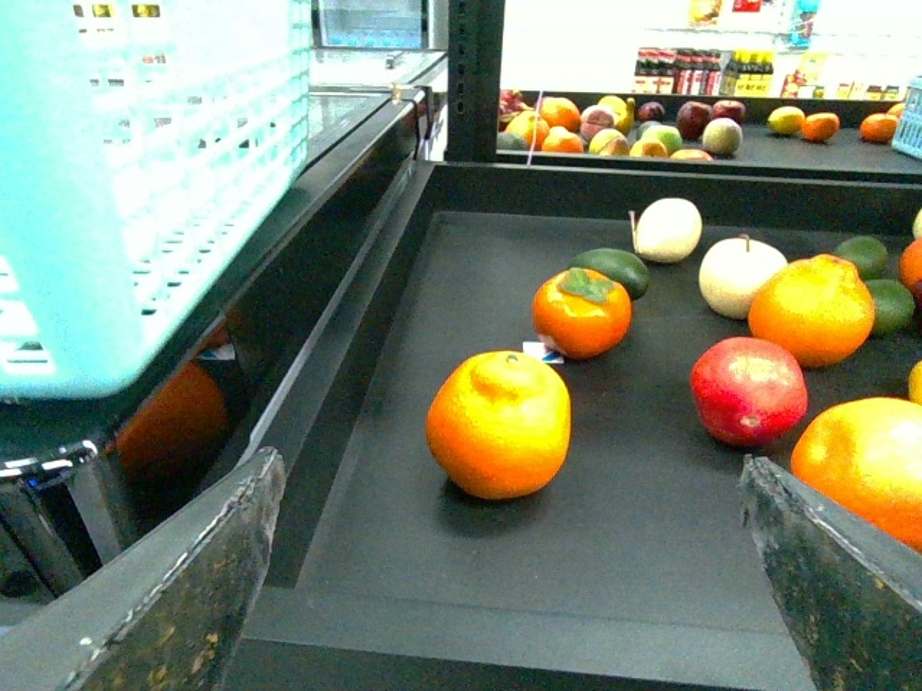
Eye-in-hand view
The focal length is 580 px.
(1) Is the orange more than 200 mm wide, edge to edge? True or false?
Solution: False.
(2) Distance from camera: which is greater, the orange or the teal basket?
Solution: Probably the orange.
